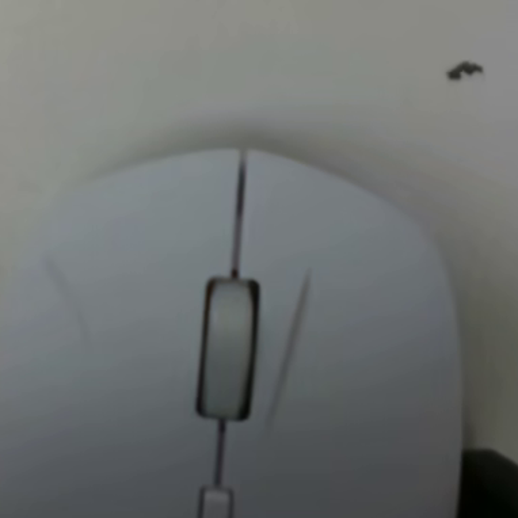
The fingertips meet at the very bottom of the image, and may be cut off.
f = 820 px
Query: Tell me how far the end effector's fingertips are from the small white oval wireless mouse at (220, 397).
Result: 1 inch.
